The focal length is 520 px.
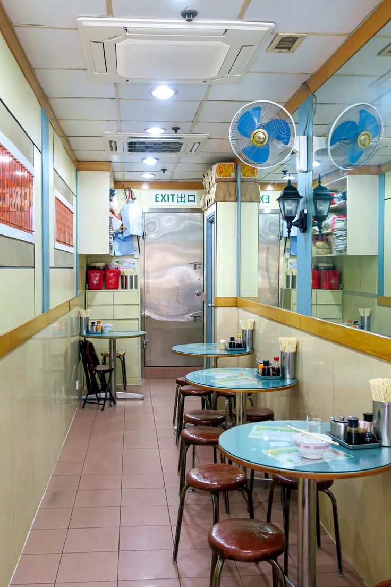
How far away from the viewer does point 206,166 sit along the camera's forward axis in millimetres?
7004

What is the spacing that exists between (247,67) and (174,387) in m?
5.30

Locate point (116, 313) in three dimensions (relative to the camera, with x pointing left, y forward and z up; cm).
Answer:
(122, 802, -31)

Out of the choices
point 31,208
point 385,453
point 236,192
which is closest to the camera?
point 385,453

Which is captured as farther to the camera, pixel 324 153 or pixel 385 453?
pixel 324 153

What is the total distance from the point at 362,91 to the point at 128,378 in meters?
6.07

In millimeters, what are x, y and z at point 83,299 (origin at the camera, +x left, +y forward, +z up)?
(1667, 7793, -91)

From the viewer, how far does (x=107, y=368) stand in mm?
6910

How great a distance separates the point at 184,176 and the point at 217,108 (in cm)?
326

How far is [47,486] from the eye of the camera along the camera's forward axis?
4125 mm

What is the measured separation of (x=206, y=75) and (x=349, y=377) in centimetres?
221

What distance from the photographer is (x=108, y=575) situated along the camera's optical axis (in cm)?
289

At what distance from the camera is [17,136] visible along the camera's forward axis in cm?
314

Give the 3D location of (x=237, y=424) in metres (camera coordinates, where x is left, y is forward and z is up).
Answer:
(-0.31, 3.92, -0.98)

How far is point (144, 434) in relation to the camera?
5535mm

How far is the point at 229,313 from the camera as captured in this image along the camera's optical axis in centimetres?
657

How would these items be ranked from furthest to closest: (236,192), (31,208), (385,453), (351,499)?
(236,192), (31,208), (351,499), (385,453)

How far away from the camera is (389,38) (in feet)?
8.82

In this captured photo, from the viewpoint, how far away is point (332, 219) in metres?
3.38

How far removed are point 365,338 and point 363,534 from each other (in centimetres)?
107

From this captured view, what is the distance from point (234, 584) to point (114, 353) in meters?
4.44

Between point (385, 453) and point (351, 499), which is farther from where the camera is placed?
point (351, 499)

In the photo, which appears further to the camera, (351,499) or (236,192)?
(236,192)
